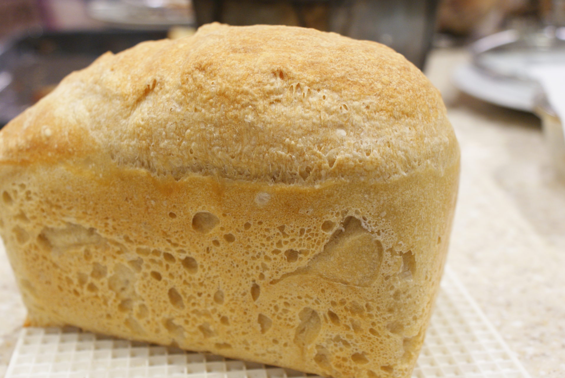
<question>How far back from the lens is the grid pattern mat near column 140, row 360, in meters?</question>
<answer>0.319 meters</answer>
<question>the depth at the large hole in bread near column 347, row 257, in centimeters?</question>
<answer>28.4 centimeters</answer>
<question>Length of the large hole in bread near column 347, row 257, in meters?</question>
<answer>0.044 meters</answer>
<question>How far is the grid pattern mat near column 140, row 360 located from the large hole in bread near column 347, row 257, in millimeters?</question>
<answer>106 millimeters</answer>
